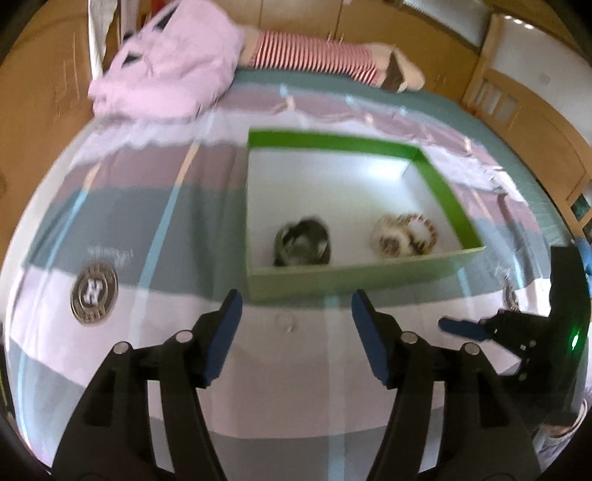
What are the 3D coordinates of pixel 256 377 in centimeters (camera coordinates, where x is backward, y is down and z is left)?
(-17.5, 12.9, 3.6)

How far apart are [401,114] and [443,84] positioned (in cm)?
100.9

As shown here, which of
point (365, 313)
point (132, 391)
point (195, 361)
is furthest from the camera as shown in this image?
point (365, 313)

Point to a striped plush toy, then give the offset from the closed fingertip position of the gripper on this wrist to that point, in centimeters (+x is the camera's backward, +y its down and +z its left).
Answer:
(318, 59), offset (-59.7, -75.4, -9.0)

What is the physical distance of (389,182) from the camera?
36.1 cm

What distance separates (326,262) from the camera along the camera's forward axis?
22.8 cm

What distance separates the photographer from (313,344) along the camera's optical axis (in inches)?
7.94

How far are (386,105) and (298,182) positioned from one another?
0.537 metres

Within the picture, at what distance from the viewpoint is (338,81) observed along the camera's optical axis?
725 millimetres

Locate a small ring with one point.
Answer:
(286, 323)

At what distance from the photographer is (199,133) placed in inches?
14.99

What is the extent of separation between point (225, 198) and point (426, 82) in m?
1.500

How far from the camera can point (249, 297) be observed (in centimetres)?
22.0

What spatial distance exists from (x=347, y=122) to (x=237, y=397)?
53.9 centimetres

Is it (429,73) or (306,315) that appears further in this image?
(429,73)

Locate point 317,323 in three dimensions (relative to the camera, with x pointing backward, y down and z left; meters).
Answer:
(-0.215, 0.088, -0.022)

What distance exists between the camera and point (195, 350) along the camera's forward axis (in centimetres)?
7.1

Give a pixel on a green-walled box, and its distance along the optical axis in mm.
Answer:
[446, 195], 276 mm

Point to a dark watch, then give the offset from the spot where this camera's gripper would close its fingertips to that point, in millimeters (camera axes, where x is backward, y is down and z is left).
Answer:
[302,242], offset (-118, -27, -7)

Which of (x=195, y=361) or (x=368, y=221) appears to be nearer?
(x=195, y=361)

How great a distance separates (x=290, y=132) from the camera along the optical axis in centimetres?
28.4

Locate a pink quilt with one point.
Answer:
(166,70)
